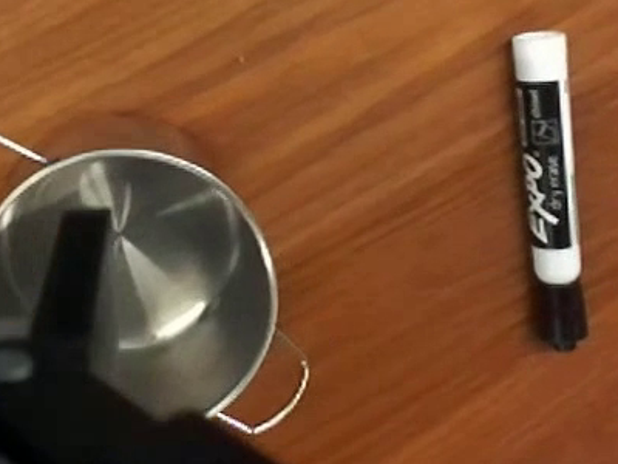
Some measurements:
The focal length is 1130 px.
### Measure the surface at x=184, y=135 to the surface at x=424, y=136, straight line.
9.2 cm

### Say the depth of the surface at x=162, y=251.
40.9 cm

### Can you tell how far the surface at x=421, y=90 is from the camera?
42.9 cm

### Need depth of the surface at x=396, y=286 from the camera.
45.1 cm

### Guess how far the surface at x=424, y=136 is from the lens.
43.5 cm

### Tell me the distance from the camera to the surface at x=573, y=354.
47.5 cm

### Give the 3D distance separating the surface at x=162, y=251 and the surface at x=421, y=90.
11.4 cm

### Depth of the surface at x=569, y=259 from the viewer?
44.2 cm

